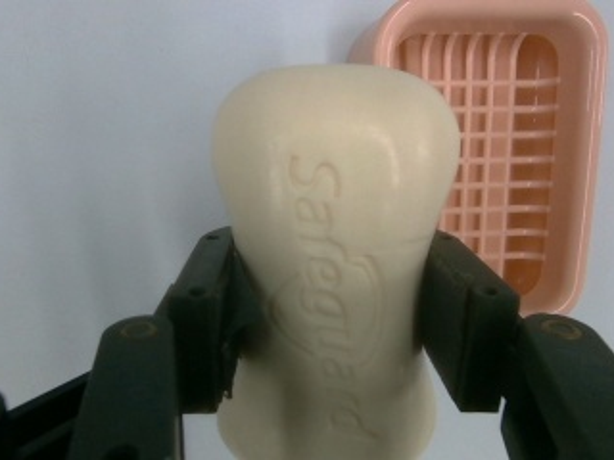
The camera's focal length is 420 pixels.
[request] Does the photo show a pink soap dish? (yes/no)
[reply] Yes
